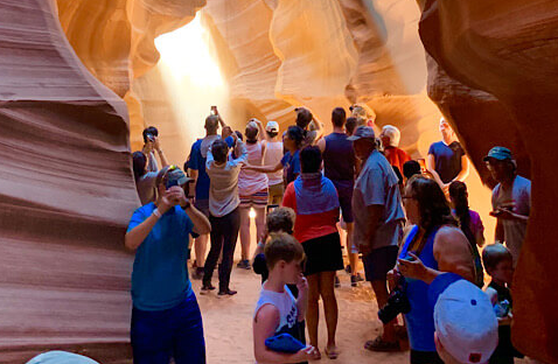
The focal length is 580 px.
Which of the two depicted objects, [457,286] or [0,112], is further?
[0,112]

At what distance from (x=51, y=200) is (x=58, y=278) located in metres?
0.37

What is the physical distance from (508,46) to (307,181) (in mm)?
1818

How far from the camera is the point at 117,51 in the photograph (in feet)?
24.9

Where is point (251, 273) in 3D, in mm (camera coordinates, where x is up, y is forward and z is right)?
(-986, 6246, -295)

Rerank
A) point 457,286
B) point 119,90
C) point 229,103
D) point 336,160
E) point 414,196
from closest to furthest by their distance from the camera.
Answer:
point 457,286, point 414,196, point 336,160, point 119,90, point 229,103

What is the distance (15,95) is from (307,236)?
201 cm

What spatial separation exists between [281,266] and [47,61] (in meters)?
1.59

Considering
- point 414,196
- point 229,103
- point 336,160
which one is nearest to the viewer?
point 414,196

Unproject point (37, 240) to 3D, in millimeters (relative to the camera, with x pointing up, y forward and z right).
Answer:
(-270, 2661, -1108)

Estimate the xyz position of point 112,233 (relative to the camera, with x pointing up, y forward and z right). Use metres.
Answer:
(-0.25, 2.80, -0.81)

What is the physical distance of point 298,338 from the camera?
2.46 m

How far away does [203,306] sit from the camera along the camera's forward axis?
5.08 m

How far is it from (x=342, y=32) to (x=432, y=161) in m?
8.01

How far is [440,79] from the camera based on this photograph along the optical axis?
5145 millimetres

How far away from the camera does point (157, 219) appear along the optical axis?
2549 millimetres

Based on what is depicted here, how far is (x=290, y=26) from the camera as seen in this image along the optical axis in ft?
42.2

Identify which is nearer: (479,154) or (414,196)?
(414,196)

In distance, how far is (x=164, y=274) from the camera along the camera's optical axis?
2.60 metres

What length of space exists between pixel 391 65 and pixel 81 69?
7262mm

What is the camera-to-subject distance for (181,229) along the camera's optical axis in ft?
8.64

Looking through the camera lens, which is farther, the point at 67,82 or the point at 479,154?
the point at 479,154

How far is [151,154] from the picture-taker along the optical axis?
5894mm
